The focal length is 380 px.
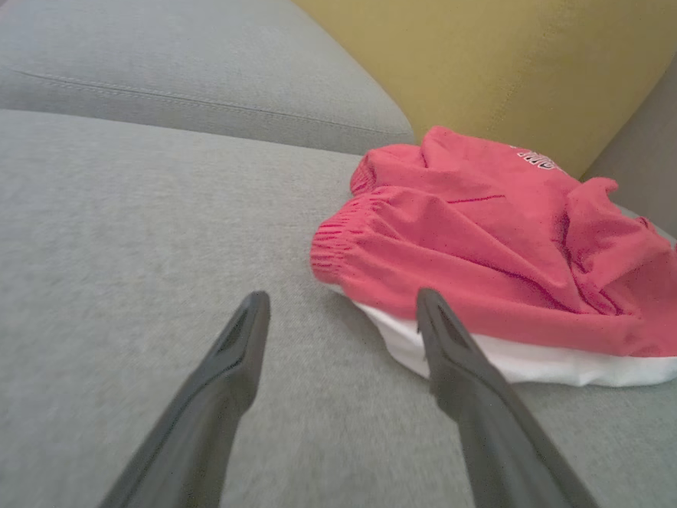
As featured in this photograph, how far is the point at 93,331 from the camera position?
132 mm

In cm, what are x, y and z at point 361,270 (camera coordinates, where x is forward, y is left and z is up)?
(15.8, -1.0, -0.7)

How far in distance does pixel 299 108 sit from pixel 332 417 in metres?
0.42

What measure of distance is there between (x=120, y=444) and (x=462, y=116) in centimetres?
59.9

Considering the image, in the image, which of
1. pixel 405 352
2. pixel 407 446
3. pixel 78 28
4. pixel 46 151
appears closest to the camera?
pixel 407 446

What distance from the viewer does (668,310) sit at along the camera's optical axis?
22.0 cm

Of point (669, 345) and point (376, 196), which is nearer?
point (376, 196)

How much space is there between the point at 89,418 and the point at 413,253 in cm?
13.5

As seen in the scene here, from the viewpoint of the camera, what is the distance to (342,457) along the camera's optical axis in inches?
4.98

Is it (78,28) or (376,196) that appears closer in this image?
(376,196)

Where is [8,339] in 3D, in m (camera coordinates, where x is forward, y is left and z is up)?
(0.121, 0.111, -0.029)

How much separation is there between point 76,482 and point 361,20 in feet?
3.02

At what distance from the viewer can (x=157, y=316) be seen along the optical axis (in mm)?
145

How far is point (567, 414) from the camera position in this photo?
173 mm

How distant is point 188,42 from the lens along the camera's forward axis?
462 mm

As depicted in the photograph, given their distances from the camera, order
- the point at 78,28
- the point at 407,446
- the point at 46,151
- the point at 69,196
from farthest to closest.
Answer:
the point at 78,28
the point at 46,151
the point at 69,196
the point at 407,446

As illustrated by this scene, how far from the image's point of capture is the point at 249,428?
0.406ft

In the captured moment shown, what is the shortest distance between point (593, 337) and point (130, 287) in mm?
216

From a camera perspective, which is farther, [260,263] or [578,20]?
[578,20]

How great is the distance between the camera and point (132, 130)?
0.862 feet

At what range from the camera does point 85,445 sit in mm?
106

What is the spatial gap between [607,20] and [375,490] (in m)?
0.61

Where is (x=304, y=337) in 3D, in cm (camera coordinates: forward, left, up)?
(15.8, 1.4, -3.6)
